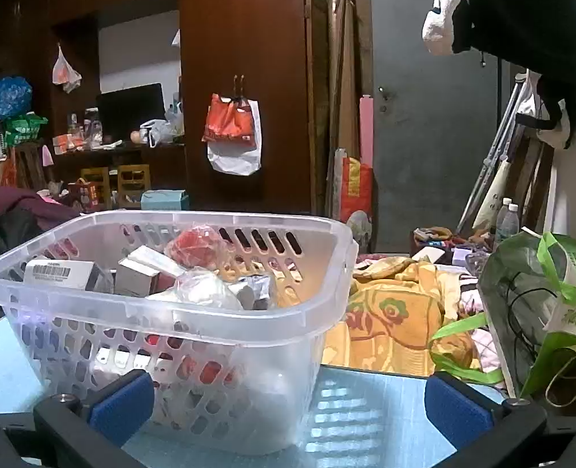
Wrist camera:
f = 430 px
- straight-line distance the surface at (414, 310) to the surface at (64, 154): 2.90 meters
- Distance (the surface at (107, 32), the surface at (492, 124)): 2.99 meters
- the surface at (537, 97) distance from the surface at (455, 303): 0.64 meters
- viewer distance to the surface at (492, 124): 2.35 meters
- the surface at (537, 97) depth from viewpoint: 1.03 meters
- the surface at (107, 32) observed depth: 3.05 meters
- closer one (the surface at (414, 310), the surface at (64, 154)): the surface at (414, 310)
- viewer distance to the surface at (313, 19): 2.24 meters
